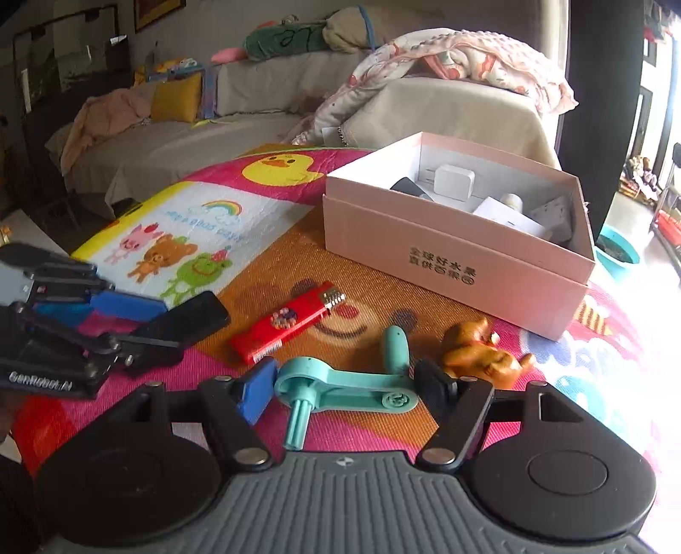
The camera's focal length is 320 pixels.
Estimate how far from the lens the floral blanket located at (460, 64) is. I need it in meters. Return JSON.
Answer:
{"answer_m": 0.400}
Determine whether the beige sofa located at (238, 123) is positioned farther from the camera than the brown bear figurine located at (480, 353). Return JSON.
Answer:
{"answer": true}
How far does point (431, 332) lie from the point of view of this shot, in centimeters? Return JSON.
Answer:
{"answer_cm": 20.1}
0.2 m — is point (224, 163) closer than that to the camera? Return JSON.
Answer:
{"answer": false}
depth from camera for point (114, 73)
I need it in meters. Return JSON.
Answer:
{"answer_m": 1.601}
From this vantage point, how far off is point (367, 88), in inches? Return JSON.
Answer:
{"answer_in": 19.3}
